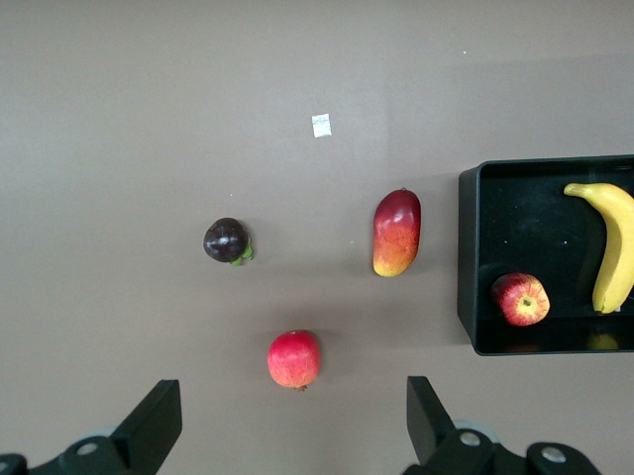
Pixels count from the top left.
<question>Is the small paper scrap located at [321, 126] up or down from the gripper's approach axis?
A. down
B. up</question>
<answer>B</answer>
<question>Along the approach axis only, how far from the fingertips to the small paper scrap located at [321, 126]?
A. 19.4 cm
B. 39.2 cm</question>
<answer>B</answer>
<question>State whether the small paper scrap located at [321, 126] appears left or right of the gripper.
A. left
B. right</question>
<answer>B</answer>
